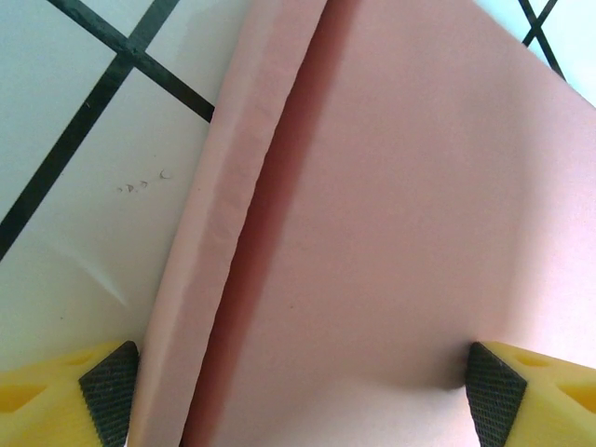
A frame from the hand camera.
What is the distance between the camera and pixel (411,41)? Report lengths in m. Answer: 0.096
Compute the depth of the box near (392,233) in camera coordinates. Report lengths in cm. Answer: 10.0
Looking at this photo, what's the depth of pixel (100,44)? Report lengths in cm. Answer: 7.7
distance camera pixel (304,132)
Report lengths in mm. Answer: 88
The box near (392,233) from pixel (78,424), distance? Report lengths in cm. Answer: 8.2
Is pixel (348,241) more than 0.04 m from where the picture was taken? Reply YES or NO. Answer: YES.
